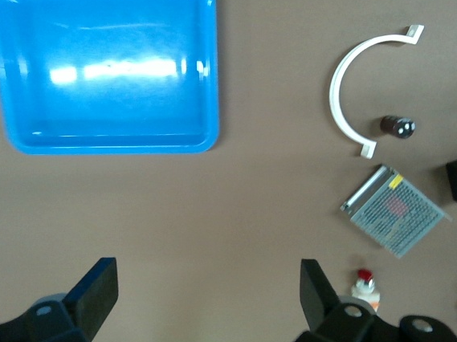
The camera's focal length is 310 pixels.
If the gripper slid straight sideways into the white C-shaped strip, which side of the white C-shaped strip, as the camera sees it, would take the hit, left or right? Left.
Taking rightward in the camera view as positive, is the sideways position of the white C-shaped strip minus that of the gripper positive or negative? Positive.
